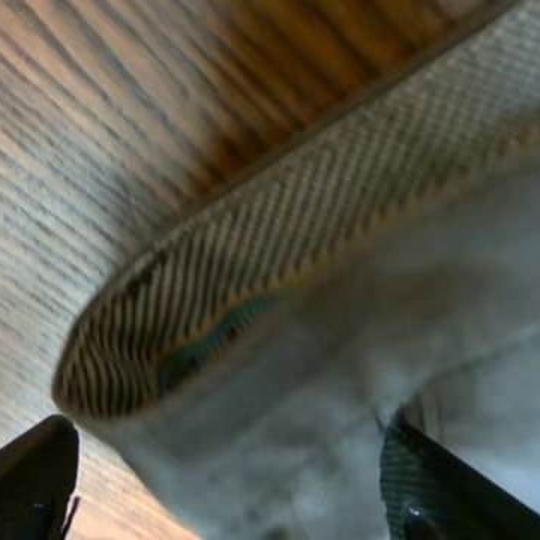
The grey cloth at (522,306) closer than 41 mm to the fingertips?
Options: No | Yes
No
